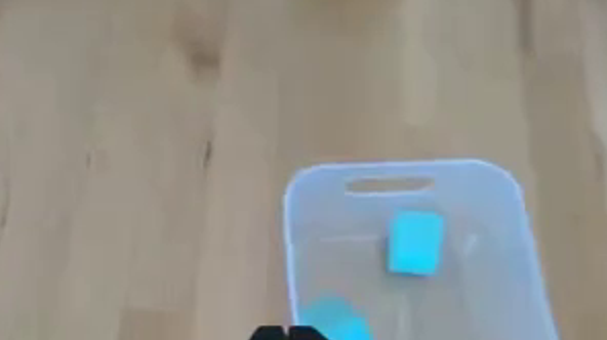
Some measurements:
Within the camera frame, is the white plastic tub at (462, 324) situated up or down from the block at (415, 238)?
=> down
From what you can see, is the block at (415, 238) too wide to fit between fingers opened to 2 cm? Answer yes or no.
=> Yes.
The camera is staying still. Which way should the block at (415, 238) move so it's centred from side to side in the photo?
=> left
